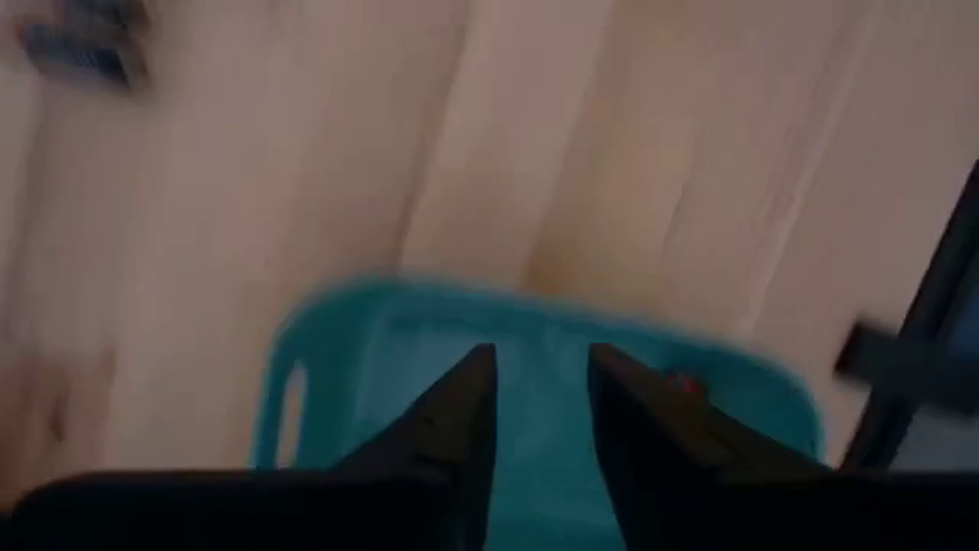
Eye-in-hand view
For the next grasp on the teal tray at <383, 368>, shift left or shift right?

Left, as far as I can tell.

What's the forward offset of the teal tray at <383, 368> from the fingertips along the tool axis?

About 72 mm.

